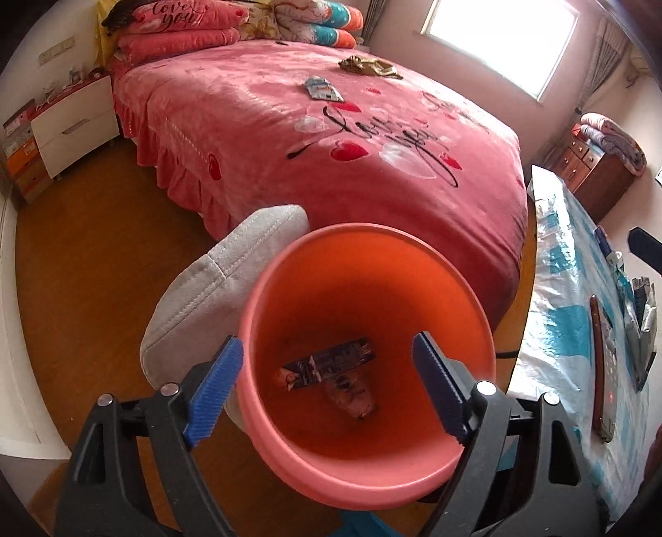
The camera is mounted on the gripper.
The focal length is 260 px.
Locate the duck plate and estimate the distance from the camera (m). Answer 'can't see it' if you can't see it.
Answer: can't see it
Where in the image do you see the grey cushion, and how far from the camera (in m)? Answer 'can't see it' if you can't see it.
Answer: <215, 289>, 0.20m
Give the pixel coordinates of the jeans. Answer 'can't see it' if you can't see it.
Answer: can't see it
What's the depth to the spot at <353, 213>? Give it in m. No need to be exact.
Answer: 0.33m.
